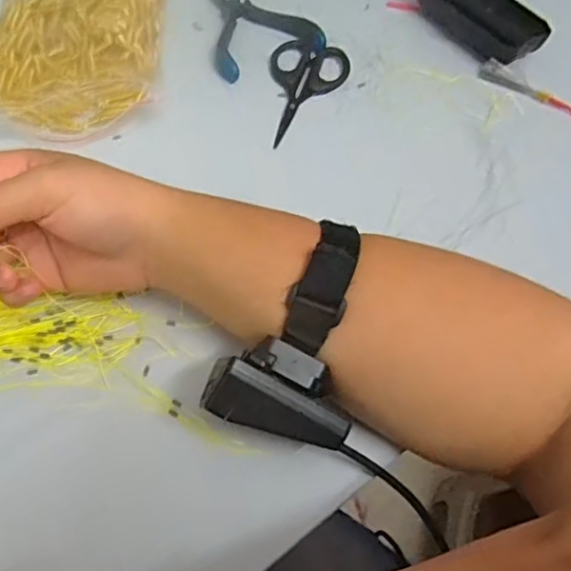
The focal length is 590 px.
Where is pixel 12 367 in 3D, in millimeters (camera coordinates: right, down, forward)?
(-161, 49, 323)

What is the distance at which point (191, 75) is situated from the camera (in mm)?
462

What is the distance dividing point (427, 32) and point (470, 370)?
1.168ft

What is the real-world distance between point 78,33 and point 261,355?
0.321m

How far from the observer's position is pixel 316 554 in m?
0.469

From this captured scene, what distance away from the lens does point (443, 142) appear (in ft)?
1.533

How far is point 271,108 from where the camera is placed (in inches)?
18.27

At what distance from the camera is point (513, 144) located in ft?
1.504

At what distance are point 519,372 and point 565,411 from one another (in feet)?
0.087

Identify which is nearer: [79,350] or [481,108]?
[79,350]

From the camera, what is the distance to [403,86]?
50.1 centimetres

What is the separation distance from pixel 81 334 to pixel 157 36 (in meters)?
0.263

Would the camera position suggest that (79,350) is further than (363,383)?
Yes

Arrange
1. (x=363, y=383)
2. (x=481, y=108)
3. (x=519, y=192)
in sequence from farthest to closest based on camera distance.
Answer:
(x=481, y=108)
(x=519, y=192)
(x=363, y=383)

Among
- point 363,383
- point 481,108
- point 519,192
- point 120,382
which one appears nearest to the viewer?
point 363,383

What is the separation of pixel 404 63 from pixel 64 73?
278mm

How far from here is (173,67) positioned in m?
0.461

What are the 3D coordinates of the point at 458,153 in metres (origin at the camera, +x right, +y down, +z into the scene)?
(0.124, -0.096, 0.461)

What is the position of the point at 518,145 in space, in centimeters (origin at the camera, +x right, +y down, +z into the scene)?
(16.4, -10.0, 45.7)

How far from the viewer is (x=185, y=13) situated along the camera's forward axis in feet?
1.671

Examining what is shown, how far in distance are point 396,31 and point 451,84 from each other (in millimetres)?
78

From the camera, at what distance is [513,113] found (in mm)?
477
